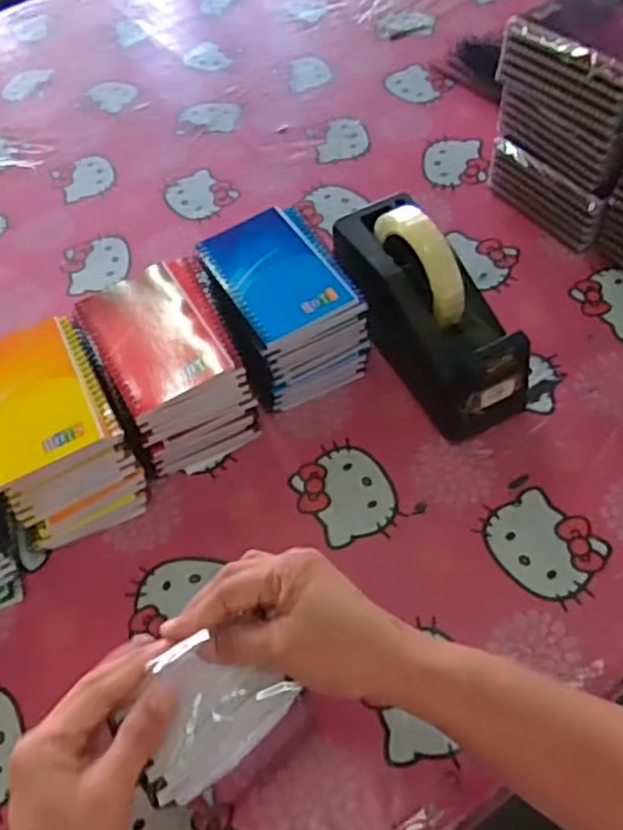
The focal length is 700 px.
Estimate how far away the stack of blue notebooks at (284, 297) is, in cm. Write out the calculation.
Edges: (249, 218), (331, 392)
True span: about 16.9 cm
Span in pixels = sqrt((331 - 249)^2 + (392 - 218)^2) = 192 px
Depth = focal length * true span / span in pixels = 700 * 16.9 / 192 = 61.6 cm
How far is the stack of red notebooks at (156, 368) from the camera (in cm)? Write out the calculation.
Edges: (127, 279), (215, 465)
True span: about 17.2 cm
Span in pixels = sqrt((215 - 127)^2 + (465 - 279)^2) = 206 px
Depth = focal length * true span / span in pixels = 700 * 17.2 / 206 = 58.4 cm
